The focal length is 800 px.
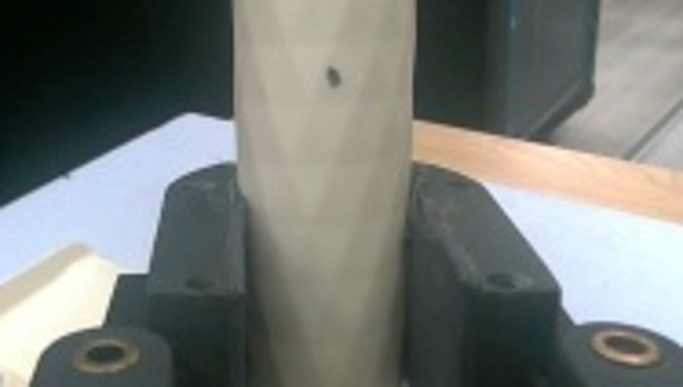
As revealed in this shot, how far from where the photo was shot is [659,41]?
2663 mm

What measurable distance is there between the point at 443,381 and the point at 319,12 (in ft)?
0.131

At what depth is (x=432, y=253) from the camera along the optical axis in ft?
0.282

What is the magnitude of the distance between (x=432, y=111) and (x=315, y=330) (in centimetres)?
150.4

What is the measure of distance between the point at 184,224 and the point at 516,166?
1.521 feet

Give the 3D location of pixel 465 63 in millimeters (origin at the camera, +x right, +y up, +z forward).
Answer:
(226, 240, 1527)

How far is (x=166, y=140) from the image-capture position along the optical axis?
0.574 meters

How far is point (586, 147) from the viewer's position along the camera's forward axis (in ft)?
6.618

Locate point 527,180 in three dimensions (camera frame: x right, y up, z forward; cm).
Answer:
(11.5, 0.7, 51.3)

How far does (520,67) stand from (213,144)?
1.273 meters

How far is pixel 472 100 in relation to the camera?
61.52 inches

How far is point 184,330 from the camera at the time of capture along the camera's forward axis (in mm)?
73

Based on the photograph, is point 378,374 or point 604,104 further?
point 604,104

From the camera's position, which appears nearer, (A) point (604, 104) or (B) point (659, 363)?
(B) point (659, 363)

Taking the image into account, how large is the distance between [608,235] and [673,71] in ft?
7.241

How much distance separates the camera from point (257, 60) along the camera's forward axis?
87mm

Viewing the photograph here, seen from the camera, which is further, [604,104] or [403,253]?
[604,104]

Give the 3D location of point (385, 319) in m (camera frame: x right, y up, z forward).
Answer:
(0.005, -0.015, 0.092)

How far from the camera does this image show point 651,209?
0.474m

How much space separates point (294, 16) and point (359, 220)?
0.023 meters

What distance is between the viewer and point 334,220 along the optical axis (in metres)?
0.088
